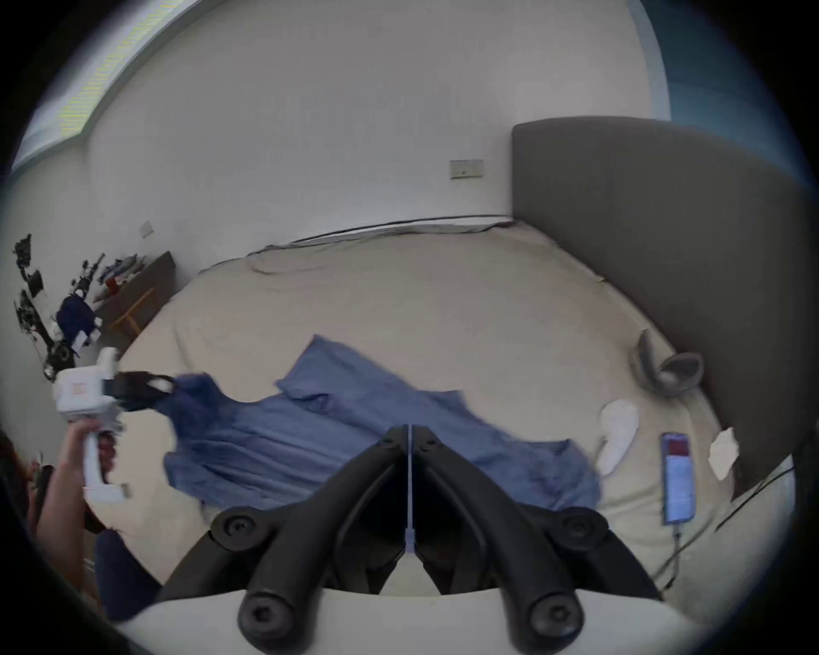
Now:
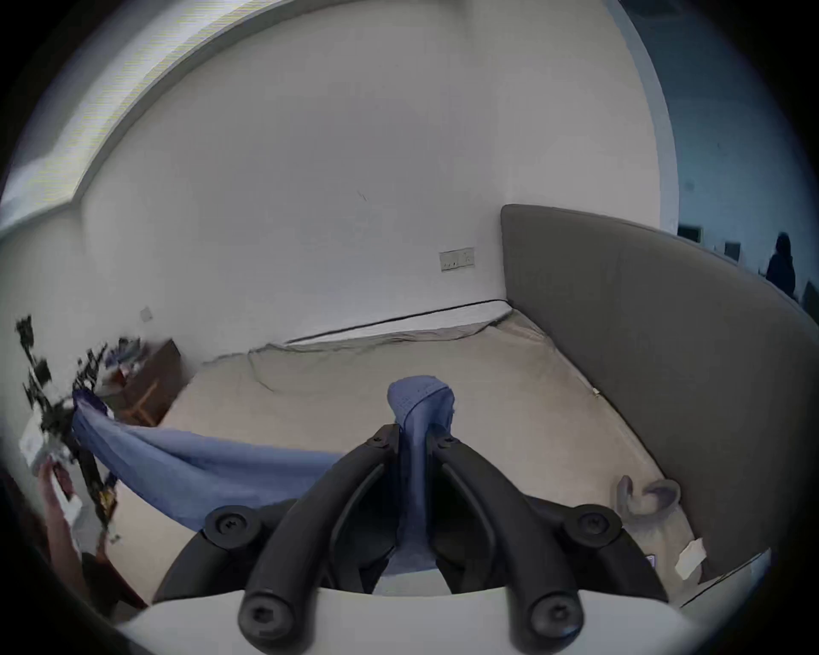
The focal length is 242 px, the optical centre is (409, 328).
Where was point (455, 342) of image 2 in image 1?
[460, 236]
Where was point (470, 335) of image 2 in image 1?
[477, 231]
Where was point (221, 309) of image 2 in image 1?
[225, 213]
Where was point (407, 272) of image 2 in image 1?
[416, 176]
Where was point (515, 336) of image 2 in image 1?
[520, 236]
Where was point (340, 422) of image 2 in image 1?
[338, 287]
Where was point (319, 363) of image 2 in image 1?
[321, 253]
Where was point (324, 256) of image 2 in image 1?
[336, 156]
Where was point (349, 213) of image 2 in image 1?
[365, 117]
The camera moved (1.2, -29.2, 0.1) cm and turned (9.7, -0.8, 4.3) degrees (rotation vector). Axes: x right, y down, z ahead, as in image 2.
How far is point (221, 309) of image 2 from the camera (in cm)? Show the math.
Same point in image 1: (225, 213)
Lens distortion: too large to triangulate
Depth by eye ≈ 115.1 cm
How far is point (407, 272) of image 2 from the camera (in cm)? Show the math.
Same point in image 1: (416, 176)
Lens distortion: too large to triangulate
Depth by eye ≈ 116.9 cm
